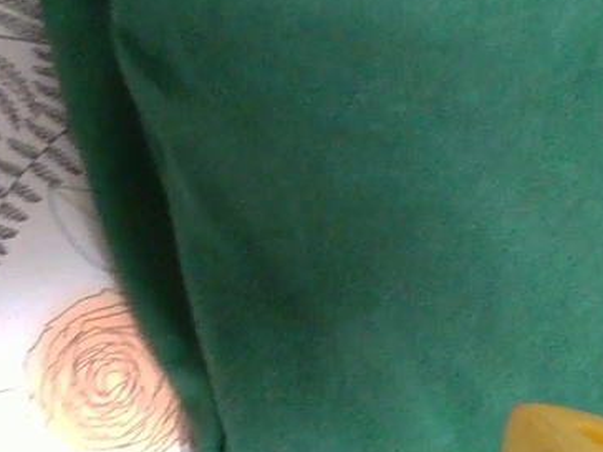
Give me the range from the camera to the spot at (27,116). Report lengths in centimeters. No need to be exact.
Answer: Its depth is about 13 centimeters.
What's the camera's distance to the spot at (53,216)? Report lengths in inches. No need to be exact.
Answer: 5 inches from the camera.
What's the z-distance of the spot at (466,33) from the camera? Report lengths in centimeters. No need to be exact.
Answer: Maybe 17 centimeters.
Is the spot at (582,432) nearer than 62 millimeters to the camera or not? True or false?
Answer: false
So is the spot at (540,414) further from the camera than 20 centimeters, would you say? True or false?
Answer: false
